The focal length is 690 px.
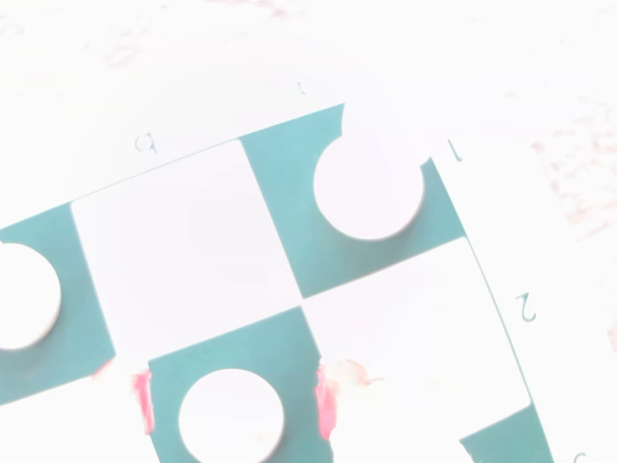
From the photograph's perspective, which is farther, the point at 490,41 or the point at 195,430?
the point at 490,41

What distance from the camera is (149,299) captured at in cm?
13.2

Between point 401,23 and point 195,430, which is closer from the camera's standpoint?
point 195,430

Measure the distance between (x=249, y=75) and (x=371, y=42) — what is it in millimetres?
29

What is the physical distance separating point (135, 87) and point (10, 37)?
0.126 feet

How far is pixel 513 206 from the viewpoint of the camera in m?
0.141

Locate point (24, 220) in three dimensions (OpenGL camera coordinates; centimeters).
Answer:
(-6.0, 0.3, -13.6)

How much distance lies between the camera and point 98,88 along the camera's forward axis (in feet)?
0.475

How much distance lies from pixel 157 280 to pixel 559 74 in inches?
4.15

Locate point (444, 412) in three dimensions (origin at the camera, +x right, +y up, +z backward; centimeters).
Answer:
(2.7, -3.6, -12.8)

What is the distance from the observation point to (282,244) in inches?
5.37

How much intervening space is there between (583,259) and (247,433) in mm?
80

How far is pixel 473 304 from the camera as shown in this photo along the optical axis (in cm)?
13.5

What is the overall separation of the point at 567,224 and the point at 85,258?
0.340 feet

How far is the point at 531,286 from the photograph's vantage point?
136 millimetres

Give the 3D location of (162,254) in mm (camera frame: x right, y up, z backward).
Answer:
(-29, -5, -135)

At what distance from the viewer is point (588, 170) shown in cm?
14.5

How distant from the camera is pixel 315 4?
6.03 inches

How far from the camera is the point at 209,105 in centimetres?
14.5
